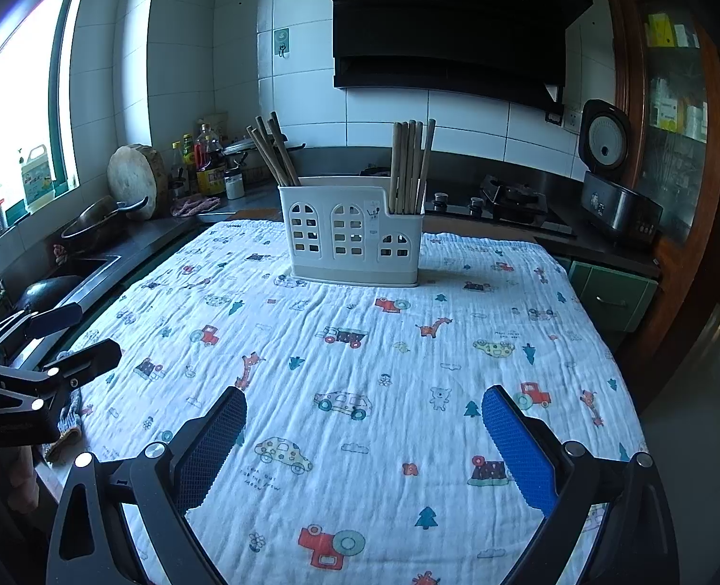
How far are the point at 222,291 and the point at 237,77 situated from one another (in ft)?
3.98

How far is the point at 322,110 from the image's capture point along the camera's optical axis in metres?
1.06

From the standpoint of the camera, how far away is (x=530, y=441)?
0.06 meters

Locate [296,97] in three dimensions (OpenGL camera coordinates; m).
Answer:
(-0.273, 0.839, -1.036)

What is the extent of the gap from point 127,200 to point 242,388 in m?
1.02

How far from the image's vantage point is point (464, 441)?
214 millimetres

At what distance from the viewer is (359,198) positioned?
1.151 ft

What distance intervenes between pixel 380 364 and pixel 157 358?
0.27 metres

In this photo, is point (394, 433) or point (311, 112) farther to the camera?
point (311, 112)

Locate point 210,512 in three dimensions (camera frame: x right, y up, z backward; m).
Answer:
(-0.117, -0.168, -0.155)

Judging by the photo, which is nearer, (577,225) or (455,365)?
(455,365)

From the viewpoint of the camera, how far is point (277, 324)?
34.5 cm

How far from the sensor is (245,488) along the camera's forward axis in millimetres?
178

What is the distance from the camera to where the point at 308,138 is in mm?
1137

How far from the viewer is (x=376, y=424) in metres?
0.23

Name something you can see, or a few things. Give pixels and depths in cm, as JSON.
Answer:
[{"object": "stove", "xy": [501, 205], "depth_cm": 82.9}, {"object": "white utensil holder", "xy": [354, 231], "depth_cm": 37.8}]

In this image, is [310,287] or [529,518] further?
[310,287]

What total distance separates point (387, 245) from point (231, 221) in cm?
48.3
